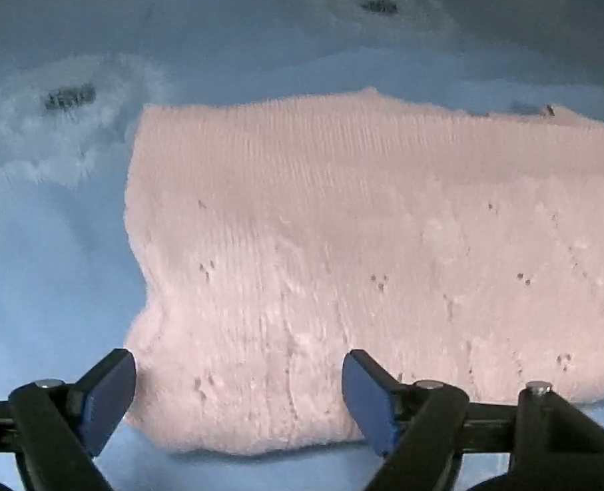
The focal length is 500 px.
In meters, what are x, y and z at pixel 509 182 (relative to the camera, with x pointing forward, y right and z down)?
(0.276, 0.123, -0.036)

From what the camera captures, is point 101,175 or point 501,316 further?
point 101,175

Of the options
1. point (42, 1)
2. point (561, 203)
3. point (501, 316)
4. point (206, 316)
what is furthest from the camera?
point (42, 1)

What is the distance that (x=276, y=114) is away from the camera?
31.6 cm

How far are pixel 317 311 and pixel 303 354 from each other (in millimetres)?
21

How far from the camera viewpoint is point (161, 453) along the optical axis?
17.5 centimetres

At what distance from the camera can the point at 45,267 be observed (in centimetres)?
23.2

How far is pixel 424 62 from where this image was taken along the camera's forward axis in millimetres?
414

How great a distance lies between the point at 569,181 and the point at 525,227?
0.068m

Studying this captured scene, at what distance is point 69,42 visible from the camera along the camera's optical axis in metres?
0.414

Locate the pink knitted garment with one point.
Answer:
(407, 252)

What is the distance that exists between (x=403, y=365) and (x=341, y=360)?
2.6 centimetres

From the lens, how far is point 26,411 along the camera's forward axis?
8.2 centimetres

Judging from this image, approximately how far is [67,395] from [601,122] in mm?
443

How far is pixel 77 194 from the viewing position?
0.269 meters

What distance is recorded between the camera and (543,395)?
3.76 inches

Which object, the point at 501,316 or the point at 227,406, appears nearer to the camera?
the point at 227,406

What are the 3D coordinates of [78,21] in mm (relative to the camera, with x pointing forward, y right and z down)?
(451, -230, -239)
